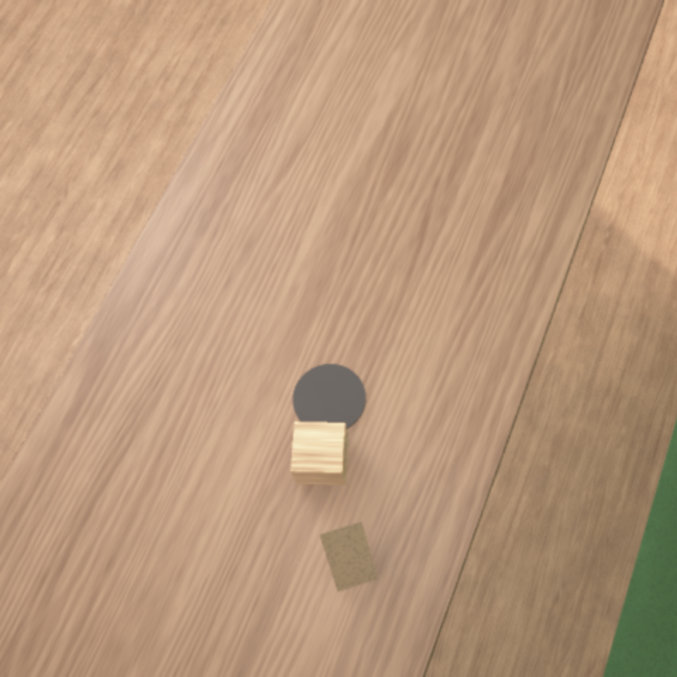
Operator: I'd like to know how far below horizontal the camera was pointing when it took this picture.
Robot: 66 degrees
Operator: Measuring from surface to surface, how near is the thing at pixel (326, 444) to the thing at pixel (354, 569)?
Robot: 6 cm
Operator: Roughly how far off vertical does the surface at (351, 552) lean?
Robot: 34 degrees
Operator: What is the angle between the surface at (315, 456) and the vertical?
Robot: 90 degrees
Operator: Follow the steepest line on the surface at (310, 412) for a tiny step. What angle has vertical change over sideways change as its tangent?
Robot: 0 degrees
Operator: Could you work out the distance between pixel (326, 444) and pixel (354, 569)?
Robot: 14 cm
